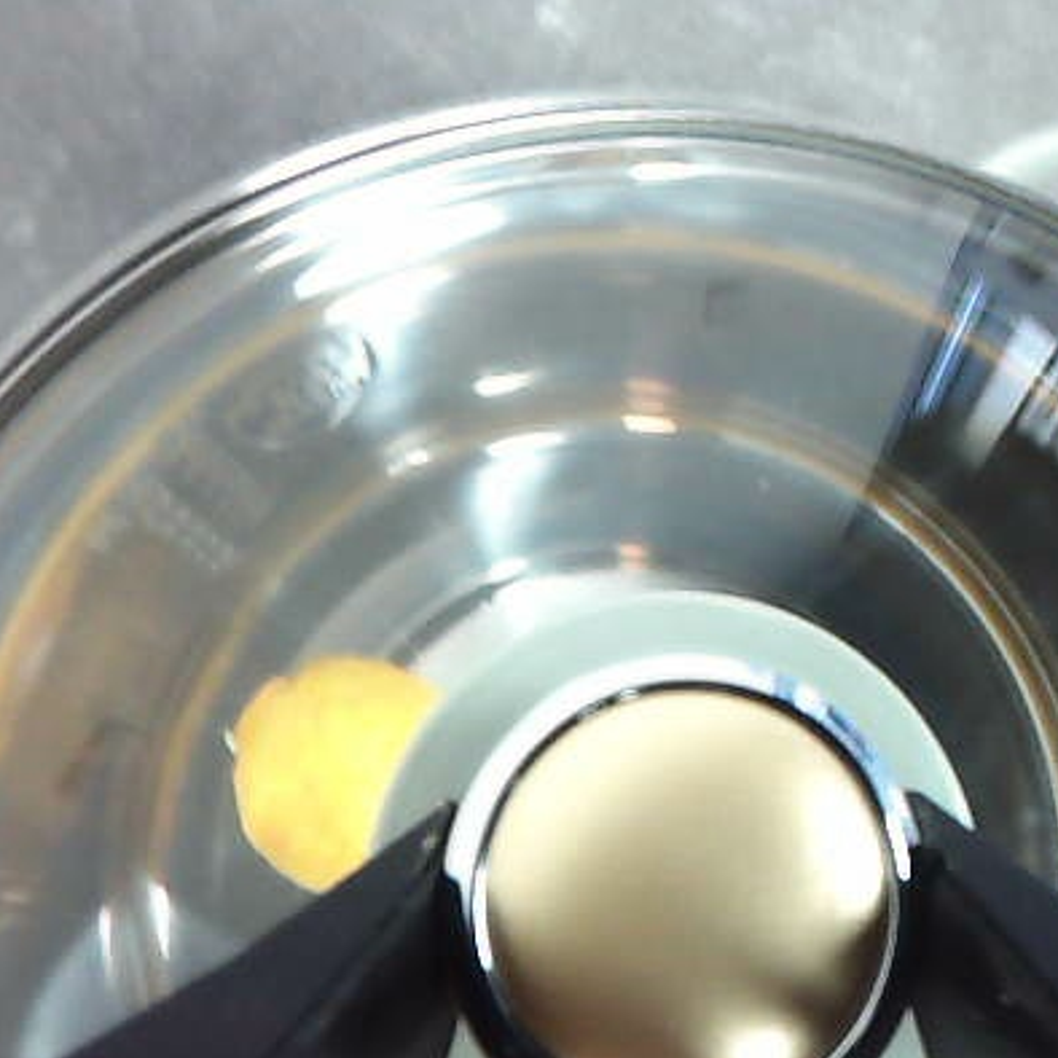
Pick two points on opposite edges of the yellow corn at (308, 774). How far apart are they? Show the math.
Physical size ≈ 4.3 cm
Edges: (270, 863), (360, 656)
Size in the image = √((360 − 270)² + (863 − 656)²) = 226 px
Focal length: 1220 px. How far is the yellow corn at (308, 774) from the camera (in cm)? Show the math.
Distance = focal length × physical size / size in the image = 1220 × 4.3 / 226 = 23.2 cm
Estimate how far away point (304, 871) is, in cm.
23.2
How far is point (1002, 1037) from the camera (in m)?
0.09
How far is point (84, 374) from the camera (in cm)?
16.3
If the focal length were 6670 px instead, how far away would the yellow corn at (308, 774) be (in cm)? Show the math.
Distance = focal length × physical size / size in the image = 6670 × 4.3 / 226 = 126.9 cm
